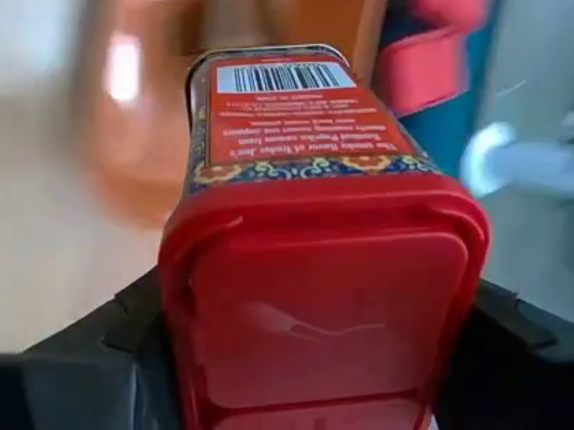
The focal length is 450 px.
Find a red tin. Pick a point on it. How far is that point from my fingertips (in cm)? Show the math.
Where the fingertips would meet: pixel (303, 261), depth ≈ 10.9 cm
Red tin: pixel (316, 210), depth ≈ 6.1 cm
Forward = object depth − fingertip depth = 6.1 − 10.9 = -4.8 cm
Right of the fingertips ≈ -0.3 cm
Down from the fingertips ≈ -1.5 cm
Straight-line distance = √(forward² + right² + down²) = √((-4.8)² + (-0.3)² + (-1.5)²) = 5.0 cm
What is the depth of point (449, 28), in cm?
27.2
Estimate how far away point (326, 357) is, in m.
0.07
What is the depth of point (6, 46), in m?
0.23
